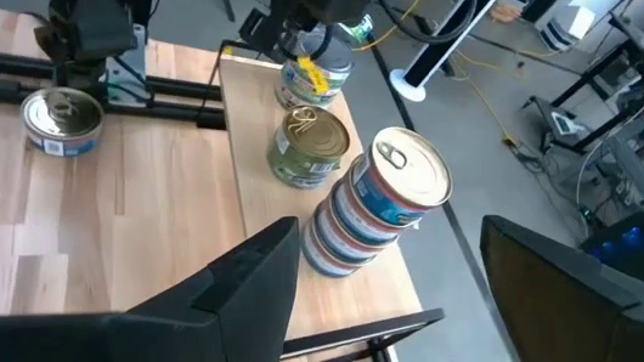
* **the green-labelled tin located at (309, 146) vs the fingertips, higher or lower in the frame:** higher
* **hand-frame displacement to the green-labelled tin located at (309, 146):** left: 69 mm, down: 85 mm and forward: 336 mm
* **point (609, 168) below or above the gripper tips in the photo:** above
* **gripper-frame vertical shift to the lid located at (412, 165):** down: 72 mm
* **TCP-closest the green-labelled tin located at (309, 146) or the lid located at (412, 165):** the lid
